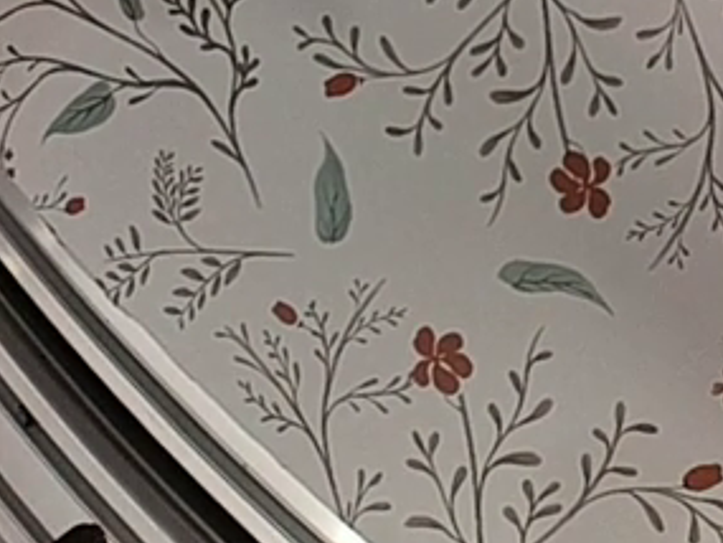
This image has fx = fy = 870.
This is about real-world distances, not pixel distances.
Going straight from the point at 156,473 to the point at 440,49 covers 0.166 m.
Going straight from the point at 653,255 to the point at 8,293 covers 0.225 m.
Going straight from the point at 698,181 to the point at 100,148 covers 0.193 m.
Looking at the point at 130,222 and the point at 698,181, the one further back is the point at 130,222.
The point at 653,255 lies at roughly 0.224 m from the camera.
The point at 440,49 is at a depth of 0.245 m.
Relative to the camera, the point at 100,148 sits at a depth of 0.286 m.
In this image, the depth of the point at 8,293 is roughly 0.305 m.
